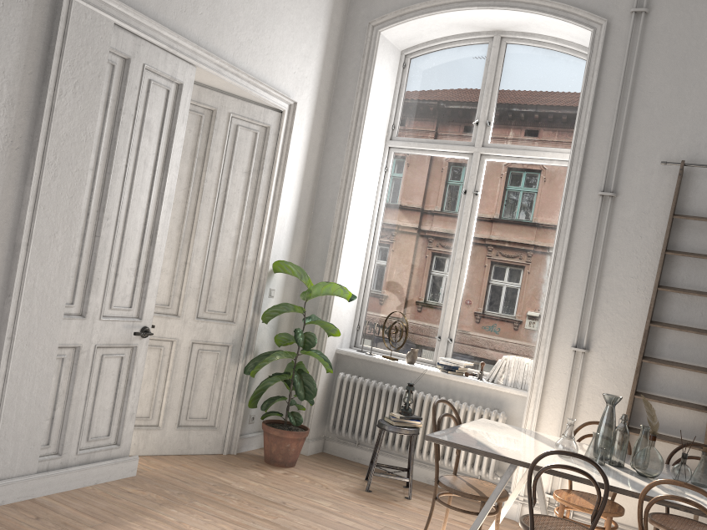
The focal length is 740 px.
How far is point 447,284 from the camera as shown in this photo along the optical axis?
6501 mm

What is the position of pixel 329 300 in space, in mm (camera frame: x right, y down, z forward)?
(-212, 314, 6446)

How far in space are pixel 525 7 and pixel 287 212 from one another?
8.24 ft

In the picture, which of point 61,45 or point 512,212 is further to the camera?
point 512,212

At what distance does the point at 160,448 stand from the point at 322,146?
2911 millimetres

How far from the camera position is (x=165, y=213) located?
497 cm

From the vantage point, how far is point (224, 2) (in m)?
5.18

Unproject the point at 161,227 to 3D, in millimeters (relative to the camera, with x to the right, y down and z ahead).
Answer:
(-1290, -252, 4958)

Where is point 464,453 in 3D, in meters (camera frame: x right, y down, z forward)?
(0.89, 1.51, 5.89)

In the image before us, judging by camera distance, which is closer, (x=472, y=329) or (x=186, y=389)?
(x=186, y=389)

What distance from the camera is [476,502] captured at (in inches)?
231

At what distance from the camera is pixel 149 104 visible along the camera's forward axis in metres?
4.73

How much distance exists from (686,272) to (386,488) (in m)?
2.74

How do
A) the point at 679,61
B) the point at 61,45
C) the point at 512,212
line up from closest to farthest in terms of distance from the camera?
the point at 61,45, the point at 679,61, the point at 512,212

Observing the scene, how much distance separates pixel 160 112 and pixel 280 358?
85.4 inches

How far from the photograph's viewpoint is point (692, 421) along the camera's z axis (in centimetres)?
510

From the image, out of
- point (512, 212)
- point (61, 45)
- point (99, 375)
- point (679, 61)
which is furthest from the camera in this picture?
point (512, 212)

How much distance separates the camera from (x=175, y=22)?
4.78m

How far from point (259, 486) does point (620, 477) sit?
252 cm

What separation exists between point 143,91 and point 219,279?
167cm

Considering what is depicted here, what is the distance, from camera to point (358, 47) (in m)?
6.57

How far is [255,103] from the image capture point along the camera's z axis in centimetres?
586
